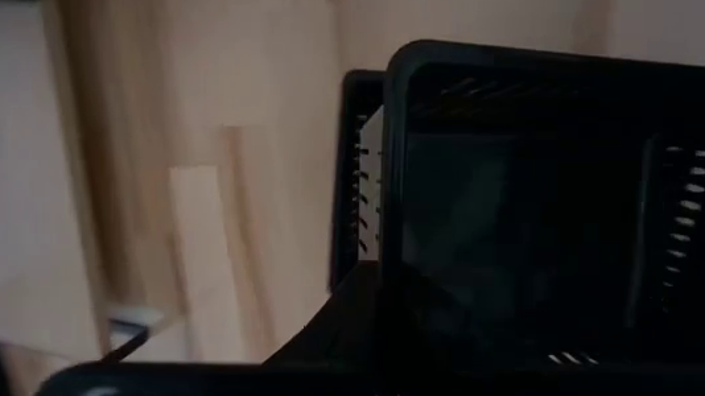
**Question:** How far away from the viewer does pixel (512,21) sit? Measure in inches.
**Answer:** 8.8in

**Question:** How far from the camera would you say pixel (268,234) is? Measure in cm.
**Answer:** 29.4cm

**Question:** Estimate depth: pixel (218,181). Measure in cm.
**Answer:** 29.7cm

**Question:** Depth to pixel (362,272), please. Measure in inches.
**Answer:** 3.8in

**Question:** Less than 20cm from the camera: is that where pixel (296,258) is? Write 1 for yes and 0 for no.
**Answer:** 0

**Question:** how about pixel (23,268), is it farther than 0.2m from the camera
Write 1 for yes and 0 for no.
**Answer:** 1

